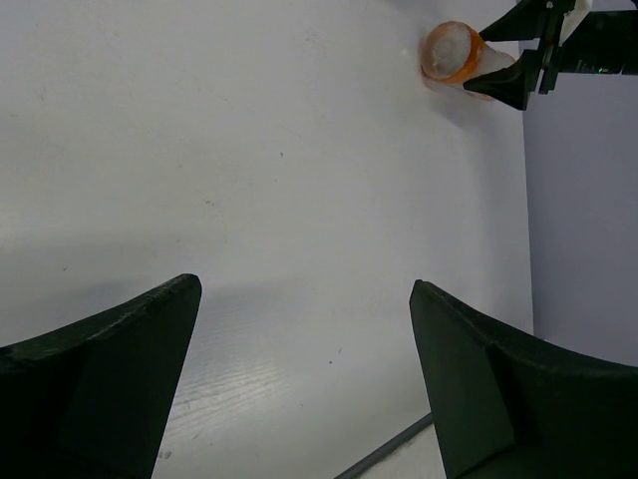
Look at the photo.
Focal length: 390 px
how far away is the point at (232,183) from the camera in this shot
about 27.9 cm

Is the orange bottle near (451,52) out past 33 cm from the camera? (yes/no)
yes

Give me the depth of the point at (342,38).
about 37.1 cm

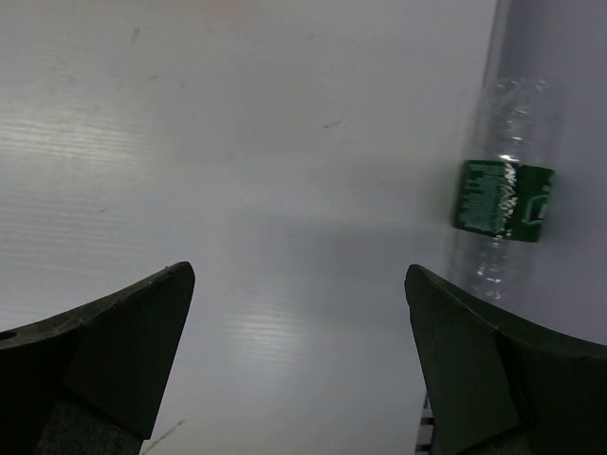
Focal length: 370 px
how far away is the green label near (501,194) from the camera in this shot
about 26.6 cm

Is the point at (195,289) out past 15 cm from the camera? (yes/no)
yes

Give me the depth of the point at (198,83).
about 25.8 cm

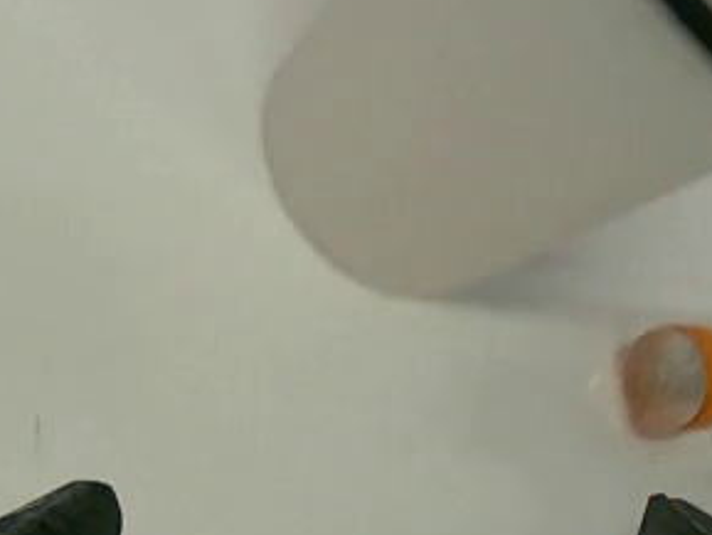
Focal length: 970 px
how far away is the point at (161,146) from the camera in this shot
about 47.8 cm

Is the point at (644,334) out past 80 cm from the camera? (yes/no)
no

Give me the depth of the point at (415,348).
about 51.8 cm

